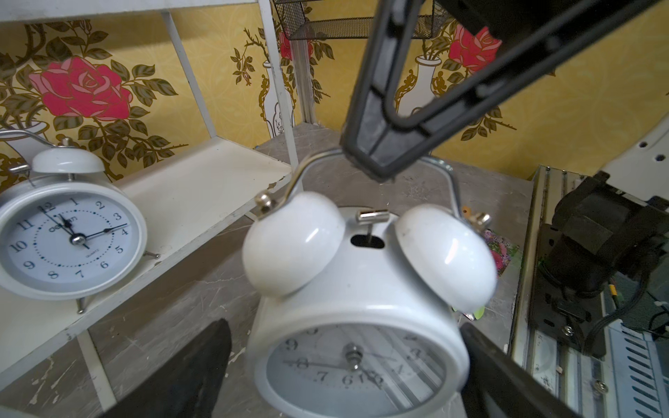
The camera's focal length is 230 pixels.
How far are the pincers' tips from the clock @ (73, 227)? Round it. Spell it out. Nineteen centimetres
